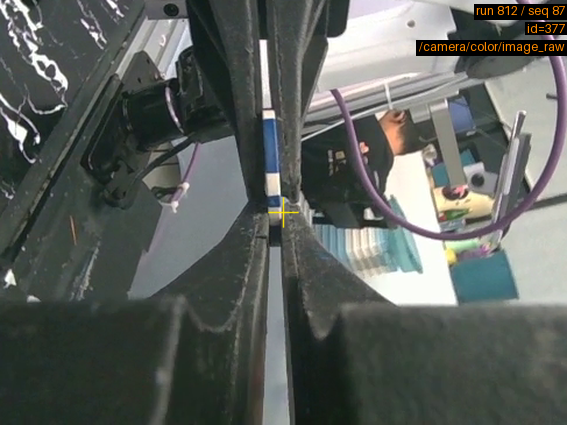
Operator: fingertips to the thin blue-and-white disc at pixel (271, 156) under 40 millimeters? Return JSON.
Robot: {"estimate": true}
